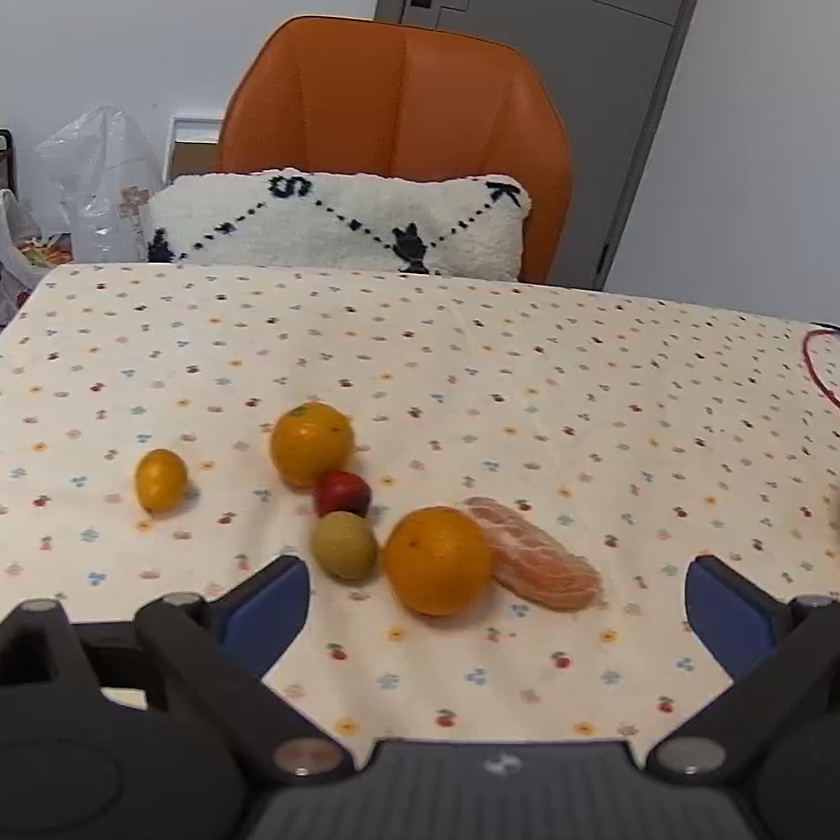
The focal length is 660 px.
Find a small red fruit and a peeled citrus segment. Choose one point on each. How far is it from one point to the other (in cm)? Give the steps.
Small red fruit: at (342, 493), depth ≈ 26.6 cm
Peeled citrus segment: at (540, 566), depth ≈ 25.9 cm
Gap across the image ≈ 8.7 cm
Depth gap = 26.6 − 25.9 = 0.7 cm
Distance = √(gap across the image² + depth gap²) = √(8.7² + 0.7²) = 8.7 cm
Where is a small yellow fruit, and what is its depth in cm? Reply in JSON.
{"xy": [161, 479], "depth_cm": 24.9}
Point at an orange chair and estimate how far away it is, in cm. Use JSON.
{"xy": [390, 112], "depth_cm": 83.1}
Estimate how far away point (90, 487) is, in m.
0.252
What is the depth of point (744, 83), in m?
1.460
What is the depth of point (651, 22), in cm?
165.4
